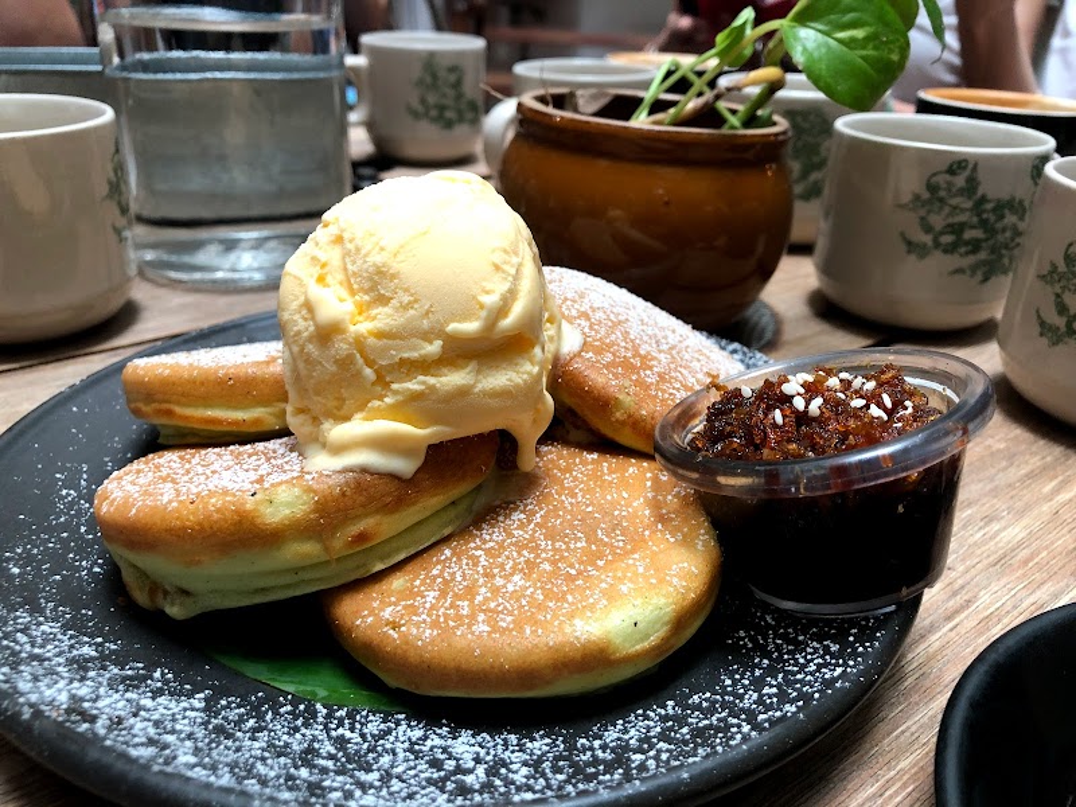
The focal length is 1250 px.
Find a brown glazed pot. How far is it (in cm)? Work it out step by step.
Pixel: (654, 203)
Endpoints: (506, 149), (783, 249)
Size in pixels = √((783 − 506)² + (249 − 149)²) = 294 px
Actual size ≈ 9.2 cm
Distance = focal length × actual size ÷ size in pixels = 1250 × 9.2 ÷ 294 = 39.1 cm
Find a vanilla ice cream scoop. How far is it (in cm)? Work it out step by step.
Pixel: (414, 324)
Endpoints: (339, 467), (490, 187)
Size in pixels = √((490 − 339)² + (467 − 187)²) = 318 px
Actual size ≈ 7.1 cm
Distance = focal length × actual size ÷ size in pixels = 1250 × 7.1 ÷ 318 = 27.9 cm
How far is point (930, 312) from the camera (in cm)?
42.9
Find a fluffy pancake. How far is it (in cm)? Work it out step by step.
Pixel: (272, 522)
Endpoints: (102, 538), (474, 494)
Size in pixels = √((474 − 102)² + (538 − 494)²) = 375 px
Actual size ≈ 7.8 cm
Distance = focal length × actual size ÷ size in pixels = 1250 × 7.8 ÷ 375 = 26.0 cm
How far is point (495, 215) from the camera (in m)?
0.29
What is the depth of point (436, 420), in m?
0.28
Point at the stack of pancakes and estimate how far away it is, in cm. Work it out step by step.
Pixel: (444, 526)
Endpoints: (94, 510), (708, 521)
Size in pixels = √((708 − 94)² + (521 − 510)²) = 614 px
Actual size ≈ 13.0 cm
Distance = focal length × actual size ÷ size in pixels = 1250 × 13.0 ÷ 614 = 26.5 cm
